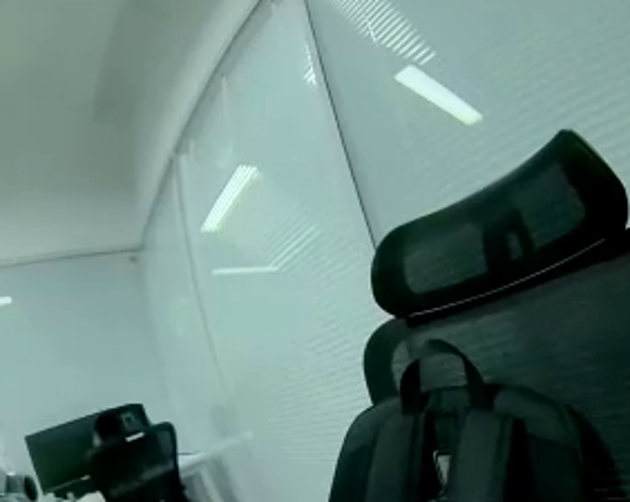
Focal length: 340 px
the backpack at (479, 431) distance from viewpoint - 26.2 cm.
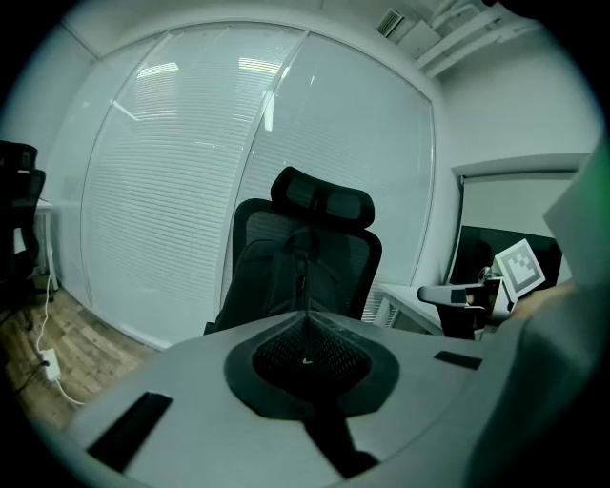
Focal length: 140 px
the black backpack at (286, 276) distance from viewpoint - 30.9 cm.
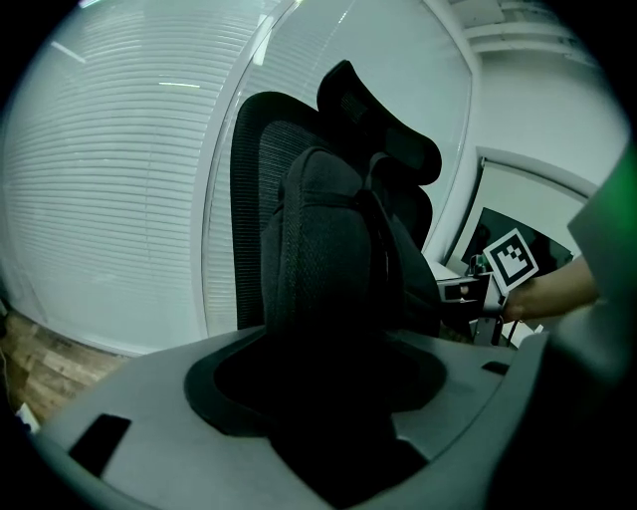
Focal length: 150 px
the surface at (222, 294) distance from viewpoint - 46.3 cm.
